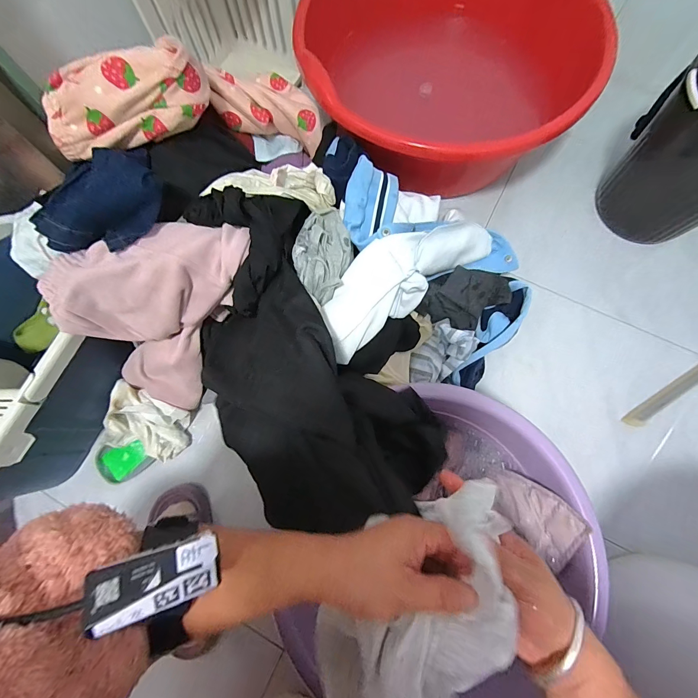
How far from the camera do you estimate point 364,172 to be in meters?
0.567

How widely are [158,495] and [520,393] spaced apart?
70.8 cm

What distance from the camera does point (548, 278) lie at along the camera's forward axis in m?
0.693

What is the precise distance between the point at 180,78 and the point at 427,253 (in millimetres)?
412

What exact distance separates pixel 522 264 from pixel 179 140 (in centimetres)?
67.5

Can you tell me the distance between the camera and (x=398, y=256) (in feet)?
1.695

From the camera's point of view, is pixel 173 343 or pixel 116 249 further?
pixel 173 343

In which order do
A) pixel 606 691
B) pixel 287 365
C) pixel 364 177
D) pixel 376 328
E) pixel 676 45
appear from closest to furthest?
pixel 606 691 → pixel 287 365 → pixel 376 328 → pixel 364 177 → pixel 676 45

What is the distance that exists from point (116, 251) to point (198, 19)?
67.7 centimetres

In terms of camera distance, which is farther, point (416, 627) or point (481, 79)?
point (481, 79)

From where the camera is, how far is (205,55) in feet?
2.594

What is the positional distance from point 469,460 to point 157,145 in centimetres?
67.1

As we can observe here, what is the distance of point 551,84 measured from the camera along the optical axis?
736mm

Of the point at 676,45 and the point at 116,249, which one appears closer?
the point at 116,249

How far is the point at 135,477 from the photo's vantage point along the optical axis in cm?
61.7

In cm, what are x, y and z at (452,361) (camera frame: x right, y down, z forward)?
(18.0, 2.2, 58.0)

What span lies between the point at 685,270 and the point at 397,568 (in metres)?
0.896

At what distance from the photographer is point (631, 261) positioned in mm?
713

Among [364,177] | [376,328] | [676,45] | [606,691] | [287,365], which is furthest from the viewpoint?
[676,45]

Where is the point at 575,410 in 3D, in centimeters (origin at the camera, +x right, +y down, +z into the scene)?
(43.8, 11.8, 64.1)

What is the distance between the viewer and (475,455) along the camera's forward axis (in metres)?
0.517

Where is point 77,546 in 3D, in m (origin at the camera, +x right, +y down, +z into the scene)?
(-0.170, 0.124, 0.208)

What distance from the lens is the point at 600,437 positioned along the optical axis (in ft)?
2.042
